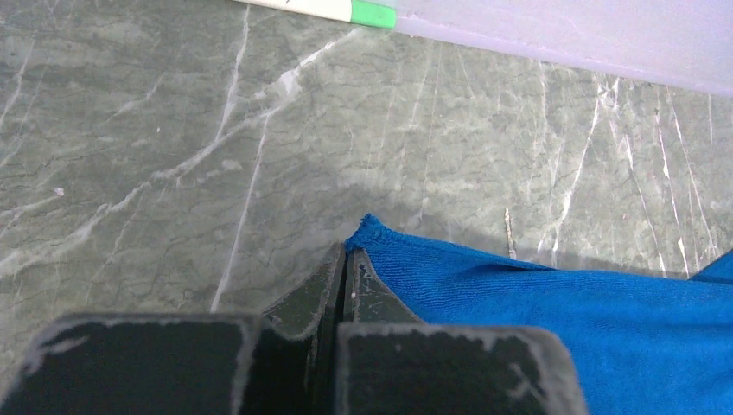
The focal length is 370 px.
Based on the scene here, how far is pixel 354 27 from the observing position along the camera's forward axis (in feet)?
0.732

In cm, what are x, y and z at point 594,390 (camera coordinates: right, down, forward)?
(16.4, 12.9, 26.4)

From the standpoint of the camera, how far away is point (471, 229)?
0.240m

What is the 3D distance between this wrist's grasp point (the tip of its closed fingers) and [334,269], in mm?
36

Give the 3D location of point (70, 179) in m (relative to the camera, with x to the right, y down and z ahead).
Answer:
(-0.121, -0.013, 0.152)

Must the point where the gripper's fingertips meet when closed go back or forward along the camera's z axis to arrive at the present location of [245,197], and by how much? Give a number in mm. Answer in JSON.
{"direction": "forward", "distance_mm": 32}

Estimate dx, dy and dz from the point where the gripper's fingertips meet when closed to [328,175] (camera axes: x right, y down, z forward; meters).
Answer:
(-0.014, -0.036, 0.052)

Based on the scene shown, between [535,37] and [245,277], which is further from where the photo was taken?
[535,37]

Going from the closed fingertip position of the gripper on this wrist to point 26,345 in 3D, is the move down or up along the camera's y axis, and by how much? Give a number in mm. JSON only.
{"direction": "down", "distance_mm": 33}

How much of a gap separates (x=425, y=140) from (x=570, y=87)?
0.162m

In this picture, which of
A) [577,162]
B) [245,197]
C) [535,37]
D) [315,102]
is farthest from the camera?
[577,162]

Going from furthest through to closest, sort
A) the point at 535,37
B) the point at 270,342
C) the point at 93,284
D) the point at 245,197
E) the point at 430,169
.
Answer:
the point at 535,37 → the point at 430,169 → the point at 245,197 → the point at 93,284 → the point at 270,342

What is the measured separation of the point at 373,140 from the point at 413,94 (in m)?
0.045

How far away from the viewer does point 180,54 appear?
177 mm

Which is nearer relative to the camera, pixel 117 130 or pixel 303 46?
pixel 117 130

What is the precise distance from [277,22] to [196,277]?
0.457 ft

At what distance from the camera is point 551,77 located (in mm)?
299

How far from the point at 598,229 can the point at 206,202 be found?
11.42 inches

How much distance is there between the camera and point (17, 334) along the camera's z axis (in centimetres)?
13.8

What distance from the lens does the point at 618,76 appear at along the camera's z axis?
0.343m

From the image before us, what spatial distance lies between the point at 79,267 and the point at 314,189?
106mm

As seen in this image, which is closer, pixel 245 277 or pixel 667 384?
pixel 245 277

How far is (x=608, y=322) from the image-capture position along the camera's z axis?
0.274 m

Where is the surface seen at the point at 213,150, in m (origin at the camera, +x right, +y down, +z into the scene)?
(-0.073, -0.028, 0.178)

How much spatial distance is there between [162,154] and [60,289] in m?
0.067

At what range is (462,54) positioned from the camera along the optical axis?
0.259 metres

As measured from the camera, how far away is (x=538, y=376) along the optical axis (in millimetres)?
31
